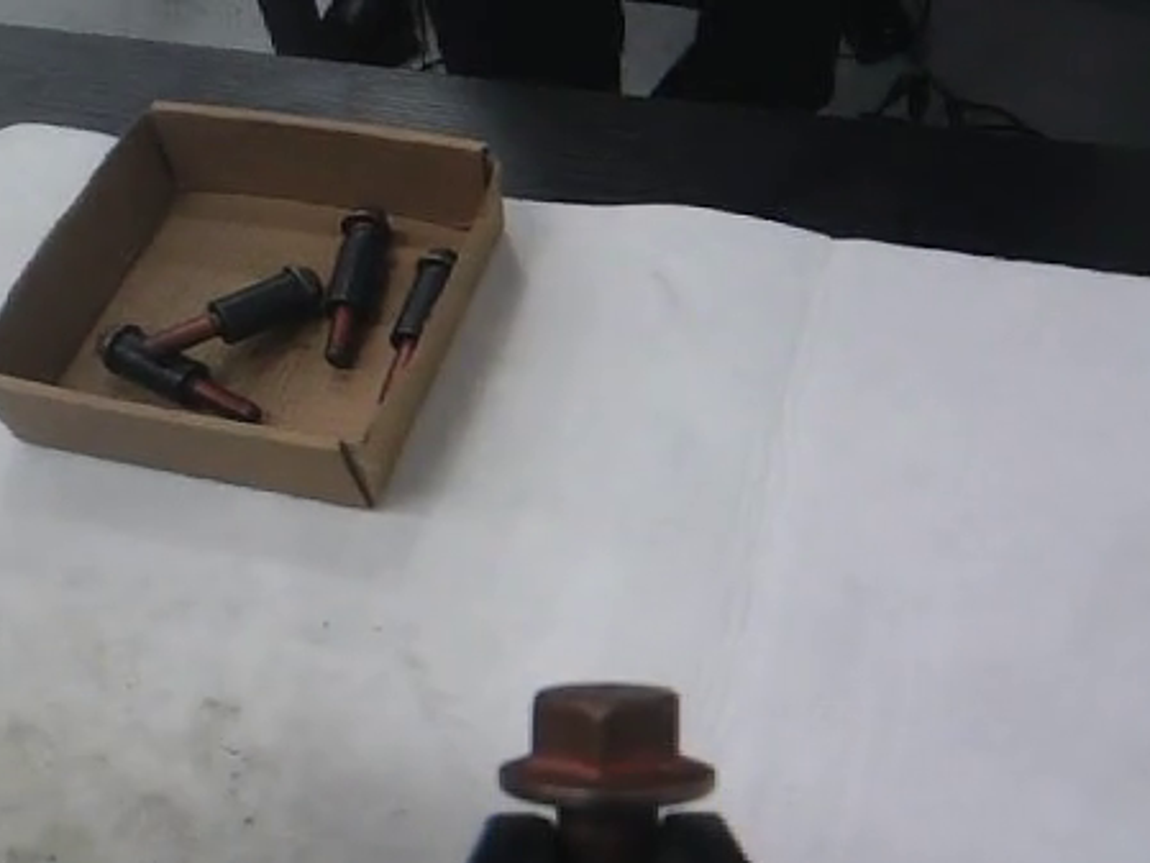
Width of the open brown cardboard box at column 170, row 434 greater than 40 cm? No.
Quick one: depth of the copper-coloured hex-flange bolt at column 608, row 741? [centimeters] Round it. Roughly 11 cm.
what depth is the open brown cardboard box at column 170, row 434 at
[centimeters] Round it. Roughly 45 cm.
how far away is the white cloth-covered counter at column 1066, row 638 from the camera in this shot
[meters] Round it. Roughly 0.40 m.
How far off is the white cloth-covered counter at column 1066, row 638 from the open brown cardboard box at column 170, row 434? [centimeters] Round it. Roughly 31 cm.
